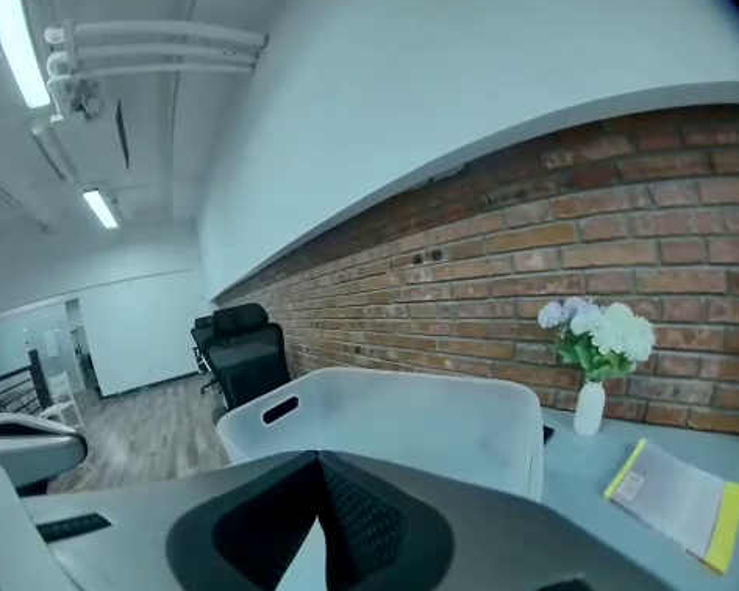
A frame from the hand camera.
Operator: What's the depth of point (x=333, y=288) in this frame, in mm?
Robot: 1160 millimetres
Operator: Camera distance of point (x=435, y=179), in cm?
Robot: 70.9 centimetres
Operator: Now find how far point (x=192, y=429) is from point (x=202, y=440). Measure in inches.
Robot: 12.5 inches
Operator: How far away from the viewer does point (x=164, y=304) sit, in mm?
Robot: 3047 millimetres
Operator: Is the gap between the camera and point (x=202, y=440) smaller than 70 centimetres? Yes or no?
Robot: no
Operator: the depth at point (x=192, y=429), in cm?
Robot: 167.6 centimetres
